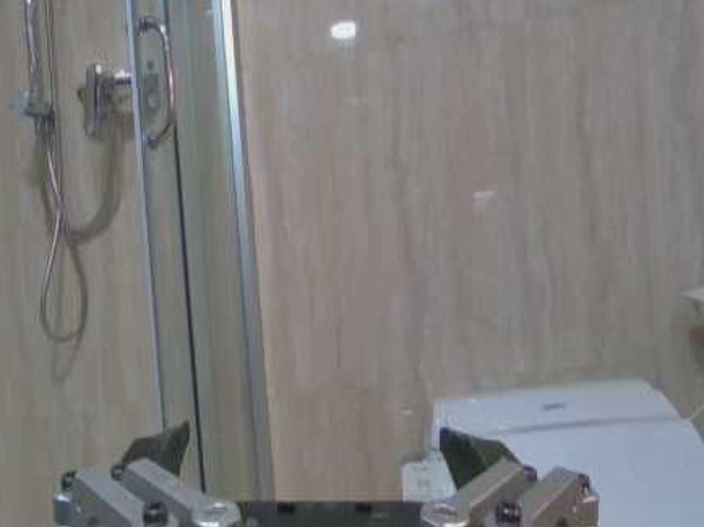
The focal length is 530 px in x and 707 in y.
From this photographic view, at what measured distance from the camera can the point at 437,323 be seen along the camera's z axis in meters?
1.22

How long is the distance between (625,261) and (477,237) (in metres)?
0.31

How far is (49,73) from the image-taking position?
3.950 ft

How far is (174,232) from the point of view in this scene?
0.86 m

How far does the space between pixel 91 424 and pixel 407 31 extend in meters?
1.03

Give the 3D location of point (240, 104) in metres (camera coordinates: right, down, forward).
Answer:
(-0.259, -0.275, 1.203)

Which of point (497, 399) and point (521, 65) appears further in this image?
point (521, 65)

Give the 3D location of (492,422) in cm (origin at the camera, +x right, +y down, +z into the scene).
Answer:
(24.6, 21.3, 96.4)

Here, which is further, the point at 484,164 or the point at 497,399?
the point at 484,164

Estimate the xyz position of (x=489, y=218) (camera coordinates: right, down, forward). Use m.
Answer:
(0.300, -0.075, 1.213)

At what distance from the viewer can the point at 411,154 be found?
121.4 centimetres

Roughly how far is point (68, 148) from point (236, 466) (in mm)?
703

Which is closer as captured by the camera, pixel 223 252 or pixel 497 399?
pixel 497 399

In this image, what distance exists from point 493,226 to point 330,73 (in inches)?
17.71

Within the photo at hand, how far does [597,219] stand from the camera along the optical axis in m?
1.21

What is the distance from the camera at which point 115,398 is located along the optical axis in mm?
1232

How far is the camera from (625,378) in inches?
47.54

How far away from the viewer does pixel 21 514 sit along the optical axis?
1.25 metres

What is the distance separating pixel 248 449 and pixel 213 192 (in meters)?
0.46

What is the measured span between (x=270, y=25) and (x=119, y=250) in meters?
0.54

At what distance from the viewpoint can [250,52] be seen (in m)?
1.22
